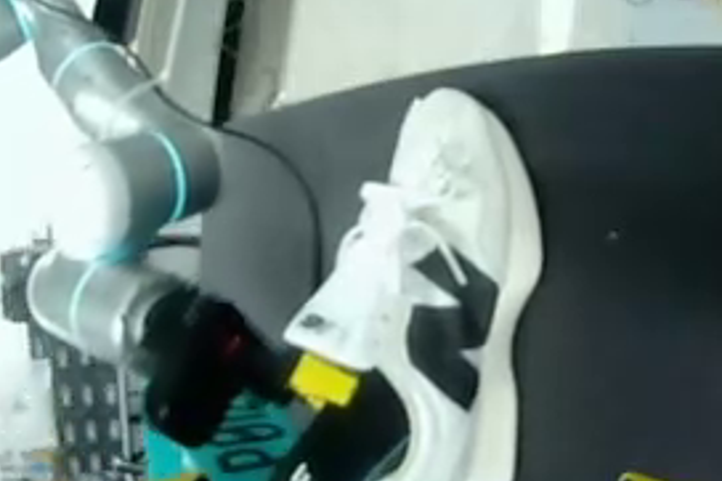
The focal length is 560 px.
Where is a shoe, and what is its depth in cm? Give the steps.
Position in the image: (423, 298)
Edges: (323, 287), (518, 313)
Span in pixels = sqrt((518 - 323)**2 + (313 - 287)**2) = 197 px
Physical span ~ 12.6 cm
Depth = focal length * physical span / span in pixels = 560 * 12.6 / 197 = 35.8 cm
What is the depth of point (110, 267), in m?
0.46
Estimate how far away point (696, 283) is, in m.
0.27
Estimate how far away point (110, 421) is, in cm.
265.1
